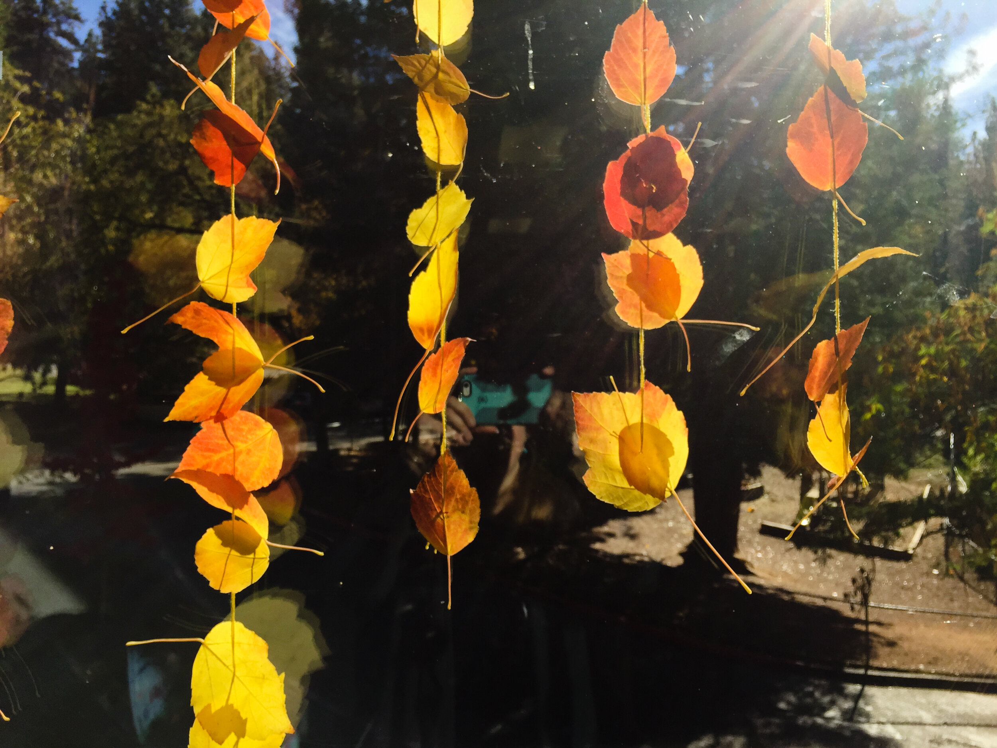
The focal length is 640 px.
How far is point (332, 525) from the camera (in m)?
0.50
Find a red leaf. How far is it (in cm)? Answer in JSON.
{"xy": [640, 59], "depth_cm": 32.5}
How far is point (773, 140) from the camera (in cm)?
47.4
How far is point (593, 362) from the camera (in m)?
0.47
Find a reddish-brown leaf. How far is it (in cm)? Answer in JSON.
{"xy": [648, 186], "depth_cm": 31.4}
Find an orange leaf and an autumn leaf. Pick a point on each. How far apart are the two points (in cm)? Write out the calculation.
Orange leaf: at (635, 455), depth ~ 33.6 cm
Autumn leaf: at (824, 290), depth ~ 32.1 cm
Offset across the image ~ 12.5 cm
Depth offset = 33.6 - 32.1 = 1.5 cm
Total distance = sqrt(offset across the image**2 + depth offset**2) = sqrt(12.5**2 + 1.5**2) = 12.6 cm
